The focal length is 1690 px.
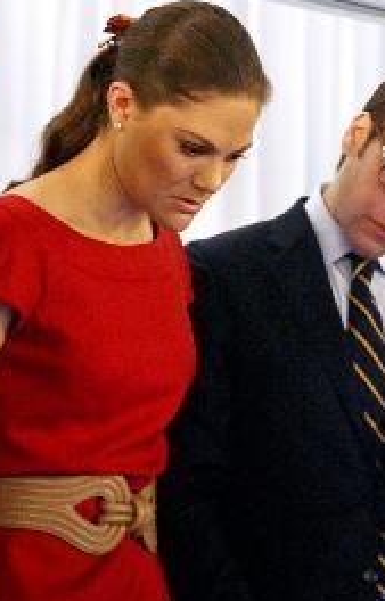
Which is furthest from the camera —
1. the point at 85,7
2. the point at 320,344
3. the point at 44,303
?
the point at 85,7

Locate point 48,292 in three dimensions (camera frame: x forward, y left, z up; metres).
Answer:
(1.51, 0.13, 0.01)

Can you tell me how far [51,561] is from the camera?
1518 mm

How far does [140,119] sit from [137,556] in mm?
405

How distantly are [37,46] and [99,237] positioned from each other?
63.3 inches

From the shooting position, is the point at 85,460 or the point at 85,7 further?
the point at 85,7

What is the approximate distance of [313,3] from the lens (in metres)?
3.18

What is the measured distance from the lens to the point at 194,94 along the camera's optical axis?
1558 mm

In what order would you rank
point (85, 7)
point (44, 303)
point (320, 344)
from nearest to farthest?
1. point (44, 303)
2. point (320, 344)
3. point (85, 7)

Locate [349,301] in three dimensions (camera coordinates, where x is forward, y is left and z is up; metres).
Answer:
(1.86, -0.17, 0.00)

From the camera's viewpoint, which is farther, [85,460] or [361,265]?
[361,265]

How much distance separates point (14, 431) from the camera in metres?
1.49

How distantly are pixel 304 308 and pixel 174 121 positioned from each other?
1.12ft

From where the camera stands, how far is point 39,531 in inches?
59.7

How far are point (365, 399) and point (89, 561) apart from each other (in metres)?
0.40

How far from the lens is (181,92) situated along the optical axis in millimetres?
1557

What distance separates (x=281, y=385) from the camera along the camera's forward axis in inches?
69.8

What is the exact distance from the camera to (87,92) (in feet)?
5.48

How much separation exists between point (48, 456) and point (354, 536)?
15.2 inches

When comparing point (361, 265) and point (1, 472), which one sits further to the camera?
point (361, 265)

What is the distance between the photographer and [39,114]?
10.2ft

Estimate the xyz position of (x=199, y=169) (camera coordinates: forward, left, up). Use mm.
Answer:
(1567, -6, 120)

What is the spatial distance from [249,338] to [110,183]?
0.27 meters
